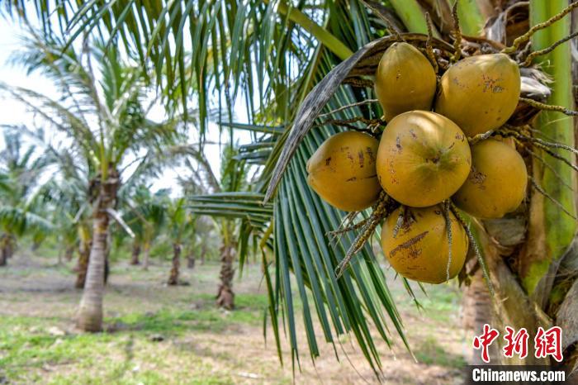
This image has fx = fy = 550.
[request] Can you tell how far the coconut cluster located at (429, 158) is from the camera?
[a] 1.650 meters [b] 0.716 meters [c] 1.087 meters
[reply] [c]
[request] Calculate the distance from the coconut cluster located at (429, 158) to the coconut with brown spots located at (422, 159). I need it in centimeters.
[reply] 1.5 centimeters.
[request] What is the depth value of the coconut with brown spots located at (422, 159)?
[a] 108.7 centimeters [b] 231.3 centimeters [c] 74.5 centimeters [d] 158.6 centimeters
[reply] [a]
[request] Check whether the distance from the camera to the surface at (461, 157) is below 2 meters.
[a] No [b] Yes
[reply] [b]
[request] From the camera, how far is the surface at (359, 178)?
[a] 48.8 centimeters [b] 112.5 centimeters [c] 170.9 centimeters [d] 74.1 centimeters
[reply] [b]
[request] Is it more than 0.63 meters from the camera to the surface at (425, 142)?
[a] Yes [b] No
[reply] [a]
